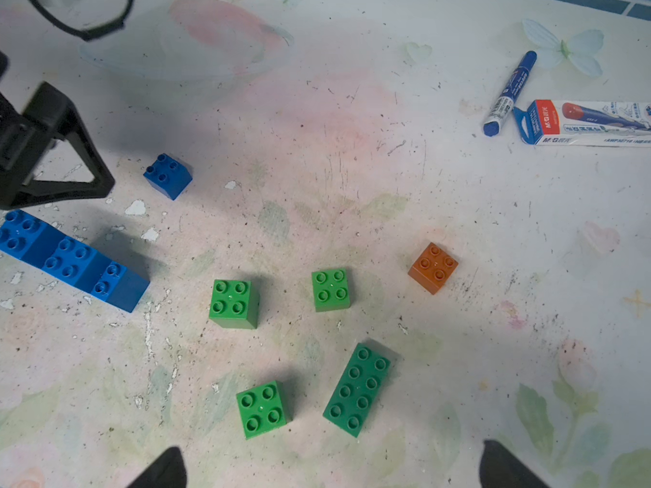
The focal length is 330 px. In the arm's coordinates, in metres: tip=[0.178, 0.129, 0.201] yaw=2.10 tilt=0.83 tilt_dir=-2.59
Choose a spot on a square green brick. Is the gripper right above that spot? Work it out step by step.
Square green brick: at (260, 404)
Spot straight below the gripper: (330, 423)
Error right in the picture ≈ -0.053 m
Error up in the picture ≈ 0.012 m
Picture right, in the arm's axes = (cos(yaw), sin(yaw)) = (cos(2.10), sin(2.10)) = (-0.505, 0.863)
Picture up, in the arm's axes = (-sin(yaw), cos(yaw)) = (-0.863, -0.505)
Move = error right × picture right + error up × picture up = -0.053 × (-0.505, 0.863) + 0.012 × (-0.863, -0.505) = (0.016, -0.052) m
New position = tip + move = (0.178, 0.129) + (0.016, -0.052) = (0.194, 0.077) m
Distance to move = √(0.016² + (-0.052)²) = 0.054 m
Lined up (within 0.02 m)? 0.054 ≥ 0.02, so no
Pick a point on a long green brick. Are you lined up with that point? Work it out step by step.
Long green brick: at (350, 402)
Spot straight below the gripper: (330, 423)
Error right in the picture ≈ 0.017 m
Error up in the picture ≈ 0.015 m
Picture right, in the arm's axes = (cos(yaw), sin(yaw)) = (cos(2.10), sin(2.10)) = (-0.505, 0.863)
Picture up, in the arm's axes = (-sin(yaw), cos(yaw)) = (-0.863, -0.505)
Move = error right × picture right + error up × picture up = 0.017 × (-0.505, 0.863) + 0.015 × (-0.863, -0.505) = (-0.022, 0.007) m
New position = tip + move = (0.178, 0.129) + (-0.022, 0.007) = (0.156, 0.136) m
Distance to move = √((-0.022)² + 0.007²) = 0.023 m
Lined up (within 0.02 m)? 0.023 ≥ 0.02, so no
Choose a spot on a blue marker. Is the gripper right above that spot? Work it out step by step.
Blue marker: at (518, 79)
Spot straight below the gripper: (330, 423)
Error right in the picture ≈ 0.212 m
Error up in the picture ≈ 0.335 m
Picture right, in the arm's axes = (cos(yaw), sin(yaw)) = (cos(2.10), sin(2.10)) = (-0.505, 0.863)
Picture up, in the arm's axes = (-sin(yaw), cos(yaw)) = (-0.863, -0.505)
Move = error right × picture right + error up × picture up = 0.212 × (-0.505, 0.863) + 0.335 × (-0.863, -0.505) = (-0.396, 0.014) m
New position = tip + move = (0.178, 0.129) + (-0.396, 0.014) = (-0.218, 0.143) m
Distance to move = √((-0.396)² + 0.014²) = 0.396 m
Lined up (within 0.02 m)? 0.396 ≥ 0.02, so no
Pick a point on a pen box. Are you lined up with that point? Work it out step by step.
Pen box: at (601, 123)
Spot straight below the gripper: (330, 423)
Error right in the picture ≈ 0.296 m
Error up in the picture ≈ 0.283 m
Picture right, in the arm's axes = (cos(yaw), sin(yaw)) = (cos(2.10), sin(2.10)) = (-0.505, 0.863)
Picture up, in the arm's axes = (-sin(yaw), cos(yaw)) = (-0.863, -0.505)
Move = error right × picture right + error up × picture up = 0.296 × (-0.505, 0.863) + 0.283 × (-0.863, -0.505) = (-0.394, 0.113) m
New position = tip + move = (0.178, 0.129) + (-0.394, 0.113) = (-0.216, 0.242) m
Distance to move = √((-0.394)² + 0.113²) = 0.410 m
Lined up (within 0.02 m)? 0.410 ≥ 0.02, so no
